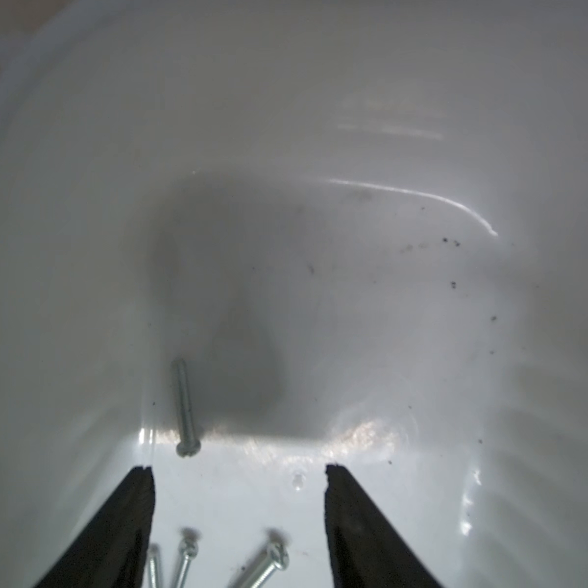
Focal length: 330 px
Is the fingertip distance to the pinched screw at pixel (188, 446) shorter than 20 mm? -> no
